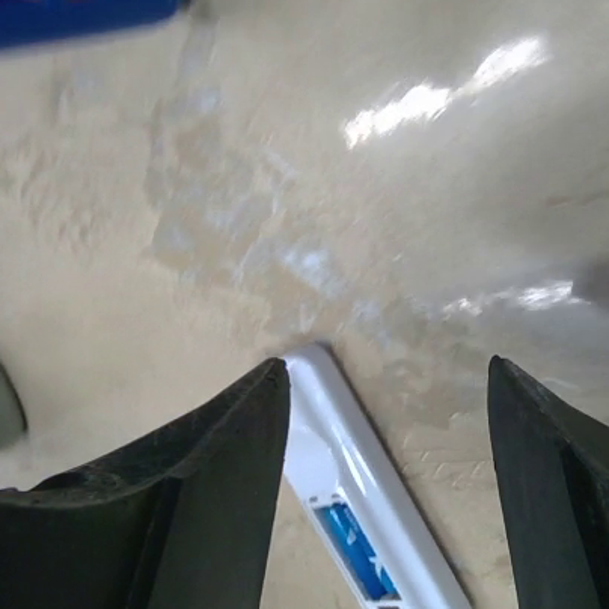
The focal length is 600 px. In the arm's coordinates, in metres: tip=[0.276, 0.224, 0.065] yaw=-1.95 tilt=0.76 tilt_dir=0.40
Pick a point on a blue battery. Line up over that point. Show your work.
Blue battery: pixel (356, 552)
Where the gripper would land: (474, 311)
Gap right in the image ≈ -0.037 m
Gap up in the image ≈ -0.105 m
Image right, in the arm's axes = (cos(yaw), sin(yaw)) = (cos(-1.95), sin(-1.95)) = (-0.370, -0.929)
Image up, in the arm's axes = (-sin(yaw), cos(yaw)) = (0.929, -0.370)
Move = gap right * image right + gap up * image up = -0.037 * (-0.370, -0.929) + (-0.105) * (0.929, -0.370) = (-0.084, 0.073) m
New position = tip + move = (0.276, 0.224) + (-0.084, 0.073) = (0.192, 0.297) m
Distance to move = sqrt((-0.084)^2 + 0.073^2) = 0.111 m
Lined up before moving (within 0.02 m)? 0.111 >= 0.02, so no
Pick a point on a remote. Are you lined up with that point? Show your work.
Remote: pixel (350, 457)
Where the gripper would land: (474, 311)
Gap right in the image ≈ -0.039 m
Gap up in the image ≈ -0.062 m
Image right, in the arm's axes = (cos(yaw), sin(yaw)) = (cos(-1.95), sin(-1.95)) = (-0.370, -0.929)
Image up, in the arm's axes = (-sin(yaw), cos(yaw)) = (0.929, -0.370)
Move = gap right * image right + gap up * image up = -0.039 * (-0.370, -0.929) + (-0.062) * (0.929, -0.370) = (-0.043, 0.059) m
New position = tip + move = (0.276, 0.224) + (-0.043, 0.059) = (0.233, 0.283) m
Distance to move = sqrt((-0.043)^2 + 0.059^2) = 0.073 m
Lined up (within 0.02 m)? 0.073 >= 0.02, so no
